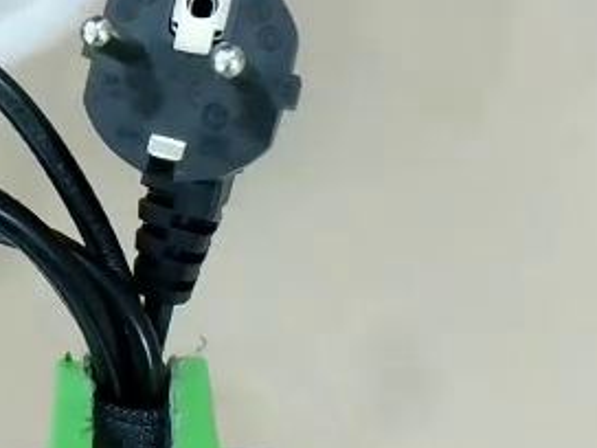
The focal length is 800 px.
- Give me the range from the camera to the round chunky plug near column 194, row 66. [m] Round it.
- 0.12 m
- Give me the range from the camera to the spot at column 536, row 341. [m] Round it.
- 0.37 m
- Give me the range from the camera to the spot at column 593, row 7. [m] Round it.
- 0.34 m
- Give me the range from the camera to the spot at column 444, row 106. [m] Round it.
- 0.34 m
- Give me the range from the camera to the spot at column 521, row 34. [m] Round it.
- 0.34 m
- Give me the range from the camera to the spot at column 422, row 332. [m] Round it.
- 0.37 m
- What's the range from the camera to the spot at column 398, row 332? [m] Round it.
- 0.37 m
